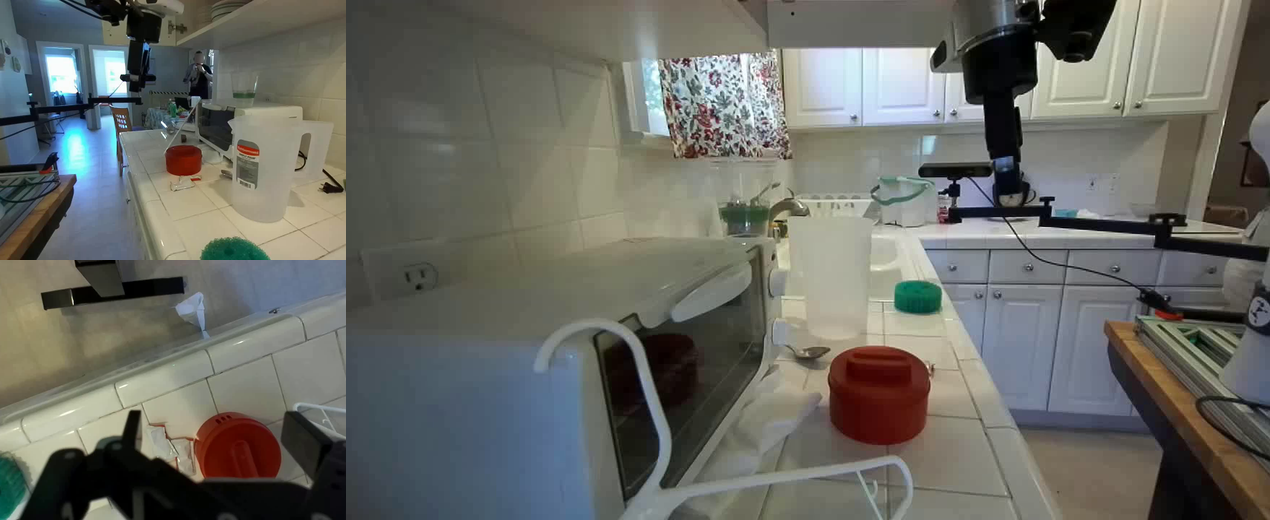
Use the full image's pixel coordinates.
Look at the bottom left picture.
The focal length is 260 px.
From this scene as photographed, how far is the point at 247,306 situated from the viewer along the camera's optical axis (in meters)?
1.329

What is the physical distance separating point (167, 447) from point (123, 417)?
8.7 centimetres

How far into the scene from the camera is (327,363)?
444mm

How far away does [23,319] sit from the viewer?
1.184 m

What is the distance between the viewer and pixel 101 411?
0.414 m

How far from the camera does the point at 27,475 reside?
1.381 feet

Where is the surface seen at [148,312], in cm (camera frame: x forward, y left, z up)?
(125.1, 11.4, 36.9)

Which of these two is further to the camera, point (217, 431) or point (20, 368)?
point (20, 368)

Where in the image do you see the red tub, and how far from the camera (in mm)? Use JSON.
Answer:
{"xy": [239, 441], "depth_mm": 376}

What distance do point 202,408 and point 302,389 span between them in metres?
0.169

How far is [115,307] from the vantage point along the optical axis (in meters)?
1.226

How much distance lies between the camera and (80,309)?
120.7 cm

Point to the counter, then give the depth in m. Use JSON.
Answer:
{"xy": [242, 391], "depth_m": 0.436}

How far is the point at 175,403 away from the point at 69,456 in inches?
12.80

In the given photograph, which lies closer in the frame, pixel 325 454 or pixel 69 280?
pixel 325 454

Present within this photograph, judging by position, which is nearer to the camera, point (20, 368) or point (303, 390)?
point (303, 390)

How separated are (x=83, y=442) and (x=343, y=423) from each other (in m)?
0.440

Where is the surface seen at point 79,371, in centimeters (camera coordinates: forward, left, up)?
(125.9, 45.1, 9.1)

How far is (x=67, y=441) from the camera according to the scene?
0.417m

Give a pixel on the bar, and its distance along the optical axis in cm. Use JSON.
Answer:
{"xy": [243, 458], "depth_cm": 37.7}
